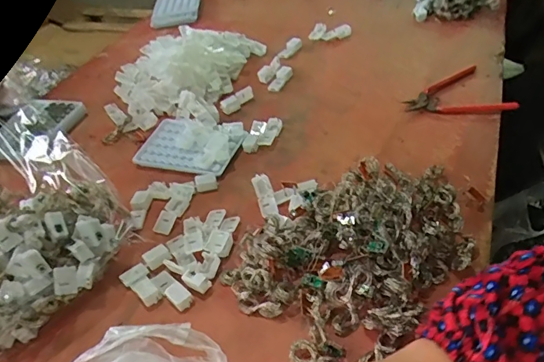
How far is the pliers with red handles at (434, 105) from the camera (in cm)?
63.2
